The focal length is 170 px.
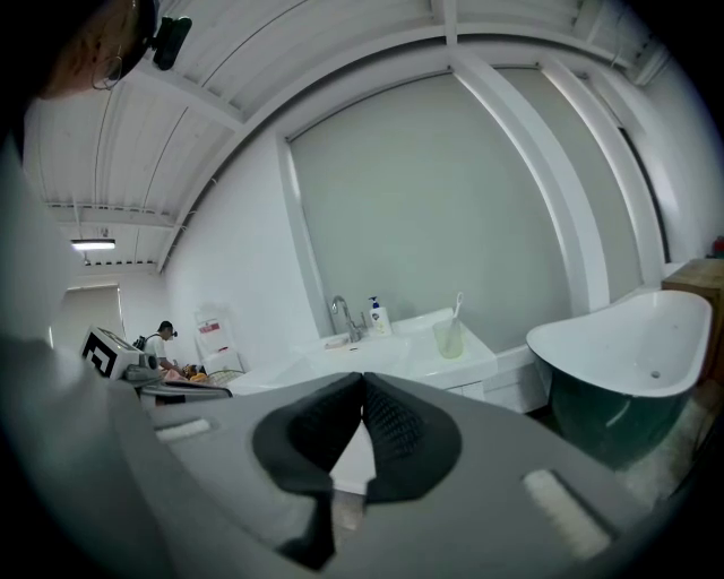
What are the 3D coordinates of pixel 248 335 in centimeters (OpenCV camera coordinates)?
(-97.7, 40.0, 125.1)

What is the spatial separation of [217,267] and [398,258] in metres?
1.679

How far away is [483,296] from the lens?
0.835m

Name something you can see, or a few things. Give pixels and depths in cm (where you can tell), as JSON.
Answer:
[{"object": "toothbrush", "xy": [457, 307]}, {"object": "cup", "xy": [449, 338], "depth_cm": 44.1}]

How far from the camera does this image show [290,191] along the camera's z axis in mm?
1108

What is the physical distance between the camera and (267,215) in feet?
3.585

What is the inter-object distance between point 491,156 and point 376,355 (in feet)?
4.413

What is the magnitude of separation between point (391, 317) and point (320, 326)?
0.449 meters

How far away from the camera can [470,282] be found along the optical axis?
0.857 m

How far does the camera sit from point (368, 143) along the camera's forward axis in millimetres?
992

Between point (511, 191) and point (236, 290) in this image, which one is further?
point (236, 290)

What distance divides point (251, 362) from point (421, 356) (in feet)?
4.798

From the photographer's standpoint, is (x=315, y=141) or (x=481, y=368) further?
(x=315, y=141)

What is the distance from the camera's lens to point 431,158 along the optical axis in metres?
0.873

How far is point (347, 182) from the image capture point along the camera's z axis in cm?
105.4

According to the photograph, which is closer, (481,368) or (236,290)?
(481,368)

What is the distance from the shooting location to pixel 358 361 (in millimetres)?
803

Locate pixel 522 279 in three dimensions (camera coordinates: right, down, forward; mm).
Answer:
(881, -44, 755)
